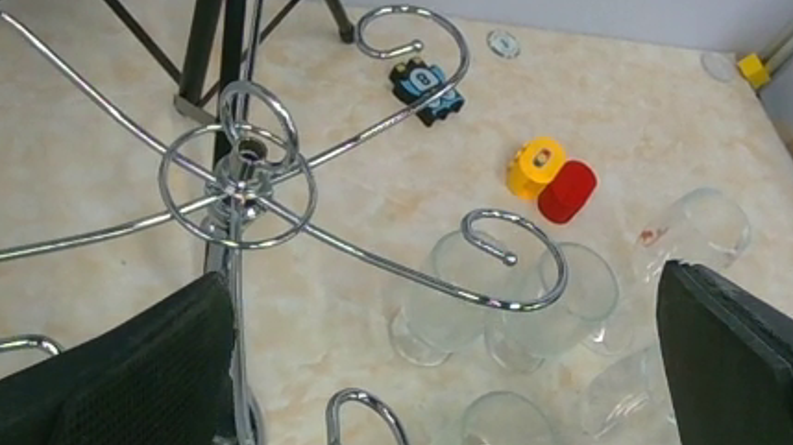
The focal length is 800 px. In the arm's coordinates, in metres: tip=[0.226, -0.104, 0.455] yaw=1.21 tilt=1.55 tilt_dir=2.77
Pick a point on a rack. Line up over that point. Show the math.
Rack: at (244, 180)
Where the gripper would land: below the image
Offset right in the image ≈ -0.035 m
Offset up in the image ≈ 0.109 m
Image right, in the arm's axes = (cos(yaw), sin(yaw)) = (cos(1.21), sin(1.21)) = (0.353, 0.936)
Image up, in the arm's axes = (-sin(yaw), cos(yaw)) = (-0.936, 0.353)
Move = offset right * image right + offset up * image up = -0.035 * (0.353, 0.936) + 0.109 * (-0.936, 0.353) = (-0.114, 0.006) m
New position = tip + move = (0.226, -0.104) + (-0.114, 0.006) = (0.112, -0.098) m
Length of the move = sqrt((-0.114)^2 + 0.006^2) = 0.114 m
Lined up already (within 0.02 m)? 0.114 >= 0.02, so no
